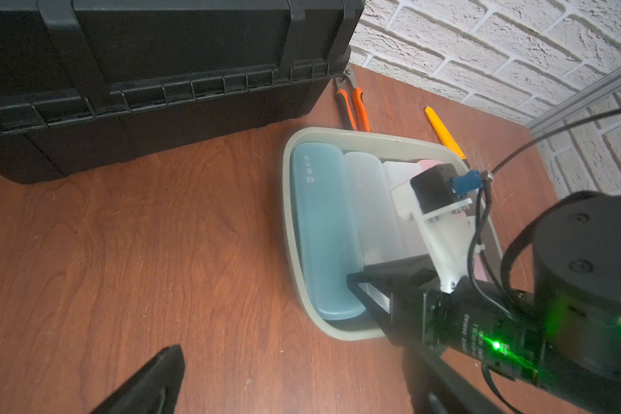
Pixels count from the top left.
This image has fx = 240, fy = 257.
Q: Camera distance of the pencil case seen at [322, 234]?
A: approximately 0.316 m
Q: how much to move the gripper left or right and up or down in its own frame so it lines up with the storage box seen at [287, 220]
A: 0.009 m left / 0.036 m down
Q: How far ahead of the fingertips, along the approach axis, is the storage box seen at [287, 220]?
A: approximately 0.176 m
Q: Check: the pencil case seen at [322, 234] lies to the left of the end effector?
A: nope
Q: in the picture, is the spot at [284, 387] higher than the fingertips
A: nope
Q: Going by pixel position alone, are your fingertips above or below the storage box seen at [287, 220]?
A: below
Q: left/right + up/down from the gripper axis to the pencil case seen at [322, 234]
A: 0.036 m right / 0.074 m down
